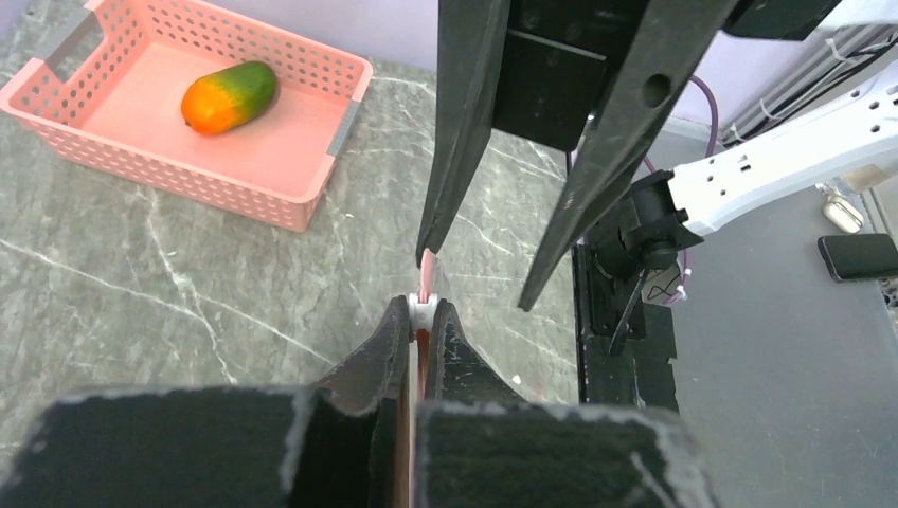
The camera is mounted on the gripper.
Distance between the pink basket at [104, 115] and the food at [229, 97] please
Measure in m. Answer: 0.148
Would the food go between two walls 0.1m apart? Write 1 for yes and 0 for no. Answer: 1
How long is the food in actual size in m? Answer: 0.111
